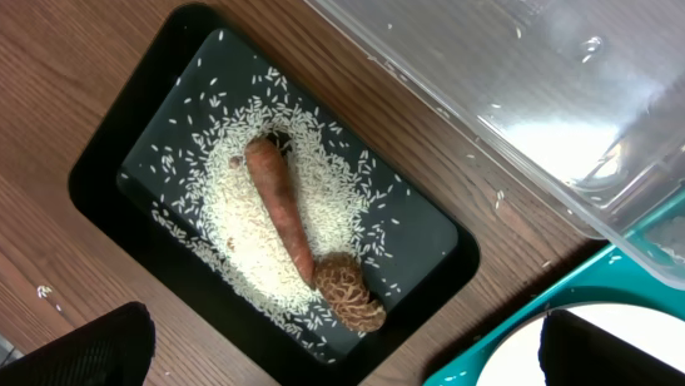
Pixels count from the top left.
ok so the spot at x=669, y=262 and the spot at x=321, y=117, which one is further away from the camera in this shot the spot at x=321, y=117
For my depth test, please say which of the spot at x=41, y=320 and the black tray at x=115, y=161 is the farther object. the spot at x=41, y=320
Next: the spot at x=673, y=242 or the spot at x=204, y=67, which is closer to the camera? the spot at x=673, y=242
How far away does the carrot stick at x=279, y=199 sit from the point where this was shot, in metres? 0.301 meters
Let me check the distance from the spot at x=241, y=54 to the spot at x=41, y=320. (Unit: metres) 0.322 meters
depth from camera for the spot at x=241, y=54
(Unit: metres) 0.304 meters
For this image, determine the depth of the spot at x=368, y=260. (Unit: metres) 0.324 meters
